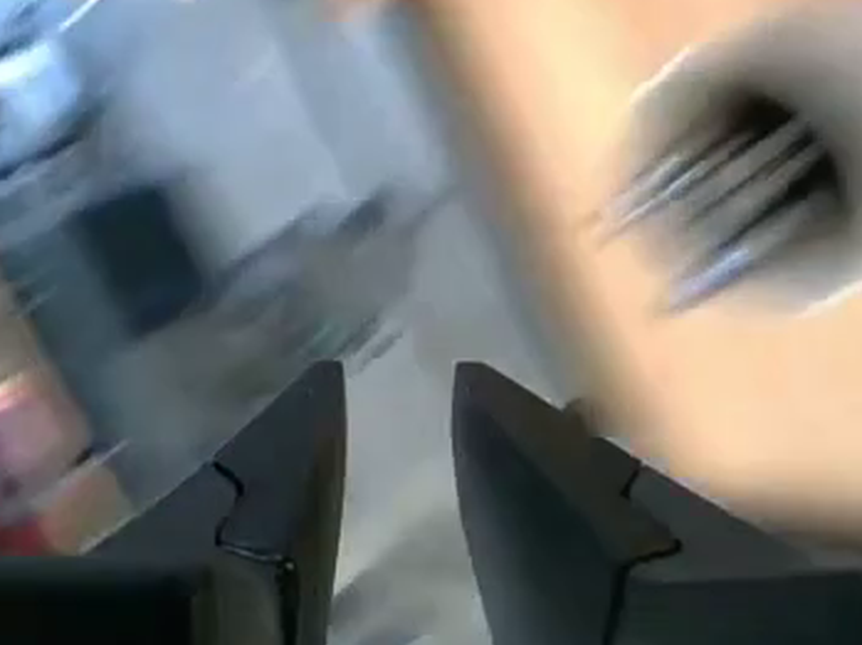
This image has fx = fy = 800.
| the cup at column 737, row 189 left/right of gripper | right |
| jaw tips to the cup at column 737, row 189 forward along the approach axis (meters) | 0.165 |
